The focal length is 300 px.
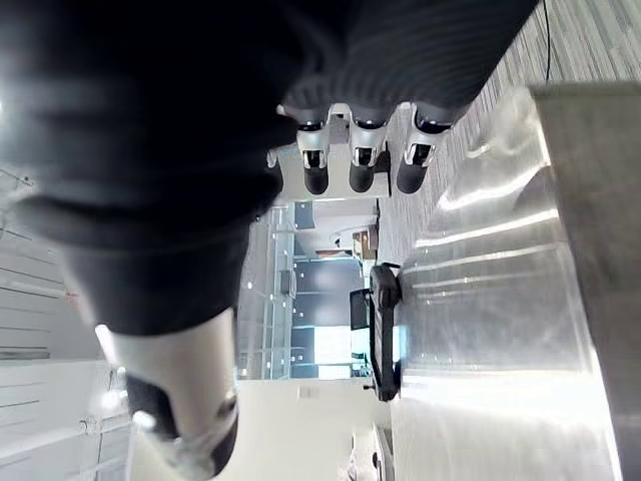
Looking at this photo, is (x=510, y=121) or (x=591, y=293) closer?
(x=591, y=293)

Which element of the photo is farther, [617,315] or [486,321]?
[486,321]

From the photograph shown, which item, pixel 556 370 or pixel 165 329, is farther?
pixel 556 370

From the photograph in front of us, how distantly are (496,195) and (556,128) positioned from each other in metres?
0.035

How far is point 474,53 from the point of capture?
6.2 centimetres

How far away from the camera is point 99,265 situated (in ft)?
0.178

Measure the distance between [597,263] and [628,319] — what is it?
1.5cm

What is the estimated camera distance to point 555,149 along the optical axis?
8.6 cm

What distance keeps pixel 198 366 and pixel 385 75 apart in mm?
77

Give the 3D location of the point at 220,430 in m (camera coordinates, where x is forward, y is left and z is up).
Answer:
(0.082, 0.025, -0.048)

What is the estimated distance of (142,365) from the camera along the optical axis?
0.067 metres

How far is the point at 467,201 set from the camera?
0.151 m

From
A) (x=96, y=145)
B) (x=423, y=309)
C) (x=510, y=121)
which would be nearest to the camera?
(x=96, y=145)

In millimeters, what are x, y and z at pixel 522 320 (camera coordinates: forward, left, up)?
(105, -73, -24)

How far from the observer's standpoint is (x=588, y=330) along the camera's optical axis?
7.6cm

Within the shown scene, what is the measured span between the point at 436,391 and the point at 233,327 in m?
0.195

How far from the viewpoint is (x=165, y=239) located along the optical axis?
5.4cm

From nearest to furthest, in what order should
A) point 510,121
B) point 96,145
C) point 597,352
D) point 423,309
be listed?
point 96,145 → point 597,352 → point 510,121 → point 423,309

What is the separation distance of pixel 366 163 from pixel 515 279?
8.8 cm

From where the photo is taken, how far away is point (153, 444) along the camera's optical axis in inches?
3.06

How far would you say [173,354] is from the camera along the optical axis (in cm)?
6.7

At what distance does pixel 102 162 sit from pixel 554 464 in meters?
0.138

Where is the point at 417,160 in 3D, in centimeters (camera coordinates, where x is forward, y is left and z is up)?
(13.1, -4.5, 4.0)
